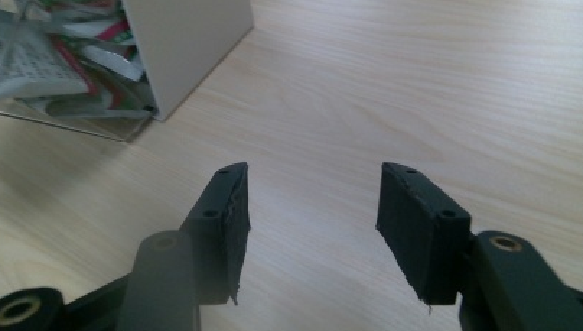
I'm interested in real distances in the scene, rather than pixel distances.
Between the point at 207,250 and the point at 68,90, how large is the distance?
157 millimetres

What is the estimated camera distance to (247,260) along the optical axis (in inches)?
6.49

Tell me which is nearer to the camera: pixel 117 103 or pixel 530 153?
pixel 530 153

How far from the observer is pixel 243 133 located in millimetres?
213

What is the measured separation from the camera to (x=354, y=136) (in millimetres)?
201

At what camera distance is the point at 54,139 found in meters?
0.231

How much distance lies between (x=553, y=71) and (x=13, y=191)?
14.65 inches

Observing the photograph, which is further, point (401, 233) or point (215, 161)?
point (215, 161)

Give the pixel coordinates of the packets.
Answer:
[46,59]

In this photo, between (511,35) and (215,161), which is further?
(511,35)

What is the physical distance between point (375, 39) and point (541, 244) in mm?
179

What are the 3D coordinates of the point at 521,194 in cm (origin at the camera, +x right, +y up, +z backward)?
(12.3, -1.5, -16.8)

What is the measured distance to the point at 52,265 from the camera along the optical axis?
17.6 cm

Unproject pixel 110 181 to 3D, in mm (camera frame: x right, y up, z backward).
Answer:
(-119, -10, -204)

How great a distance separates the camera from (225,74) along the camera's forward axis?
250 mm

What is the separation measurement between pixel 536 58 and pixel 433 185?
0.670ft

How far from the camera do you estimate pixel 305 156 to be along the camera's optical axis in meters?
0.197

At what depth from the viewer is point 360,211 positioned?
17.3 cm
